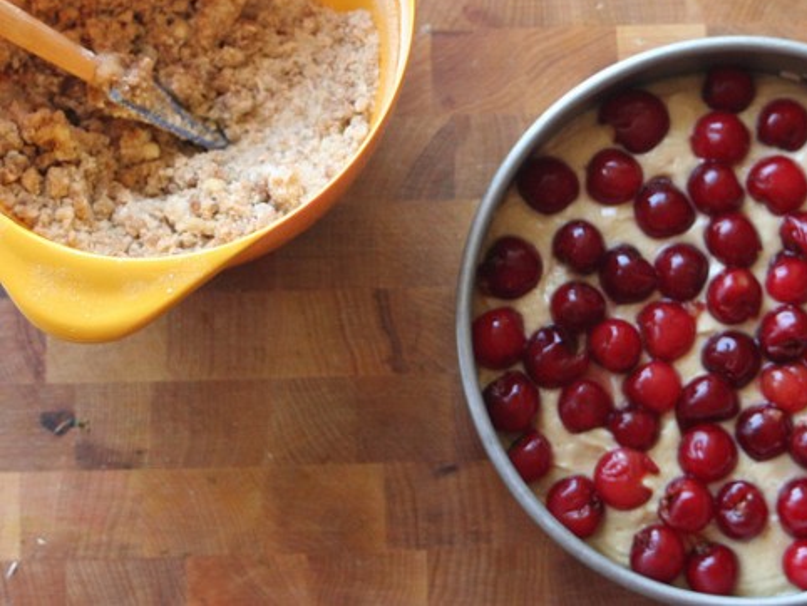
In this picture, how far from the camera is point <616, 424>, in inches? Number only.
Answer: 25.6
In this picture, how far from the camera is the red cherry at <635, 119>, in inches? Number only.
Answer: 25.9
What's the distance from my viewpoint to point <66, 213>, in inches? Number only.
Answer: 23.9
what depth is point <320, 39> at
I need it in inches. Number only.
Answer: 25.4
